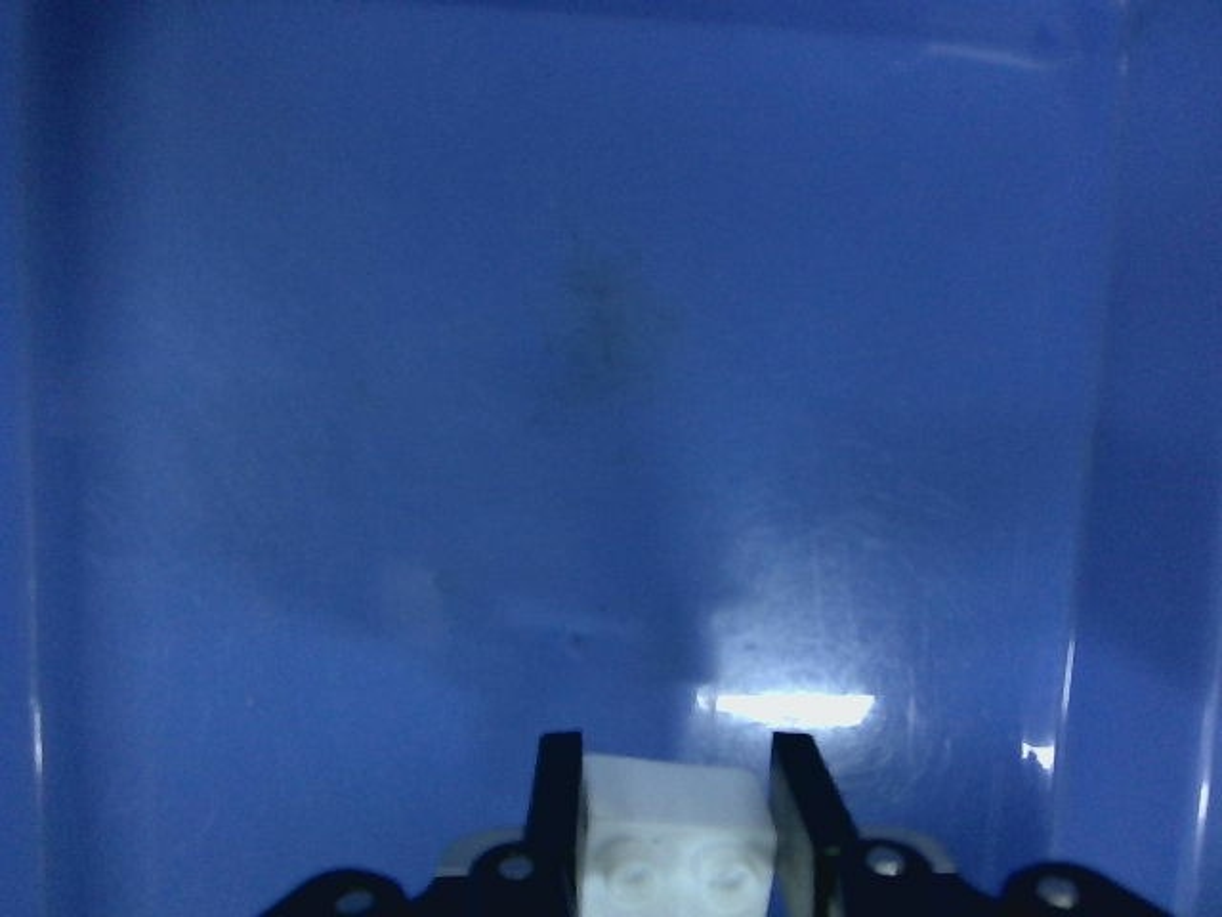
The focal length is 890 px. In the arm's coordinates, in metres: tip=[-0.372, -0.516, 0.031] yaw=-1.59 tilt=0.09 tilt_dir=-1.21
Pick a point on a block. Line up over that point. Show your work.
Block: at (676, 841)
Where the gripper would land: (684, 779)
Error right in the image ≈ -0.005 m
Error up in the image ≈ 0.000 m
Image right, in the arm's axes = (cos(yaw), sin(yaw)) = (cos(-1.59), sin(-1.59)) = (-0.019, -1.000)
Image up, in the arm's axes = (-sin(yaw), cos(yaw)) = (1.000, -0.019)
Move = error right × image right + error up × image up = -0.005 × (-0.019, -1.000) + 0.000 × (1.000, -0.019) = (0.000, 0.005) m
New position = tip + move = (-0.372, -0.516) + (0.000, 0.005) = (-0.372, -0.511) m
Length of the move = √(0.000² + 0.005²) = 0.005 m
Already lined up (within 0.02 m)? 0.005 < 0.02, so yes
